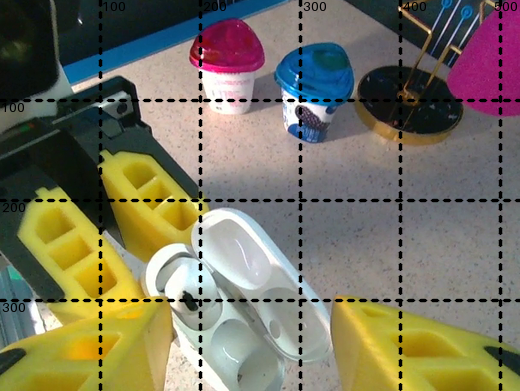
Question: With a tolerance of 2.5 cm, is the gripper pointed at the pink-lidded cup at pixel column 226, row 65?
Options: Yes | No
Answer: No

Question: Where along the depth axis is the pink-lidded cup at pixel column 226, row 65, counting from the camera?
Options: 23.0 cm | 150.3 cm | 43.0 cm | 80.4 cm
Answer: 43.0 cm

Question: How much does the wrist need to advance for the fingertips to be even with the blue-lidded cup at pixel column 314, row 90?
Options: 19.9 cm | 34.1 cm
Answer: 34.1 cm

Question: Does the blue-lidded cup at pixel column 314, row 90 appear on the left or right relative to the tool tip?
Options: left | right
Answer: right

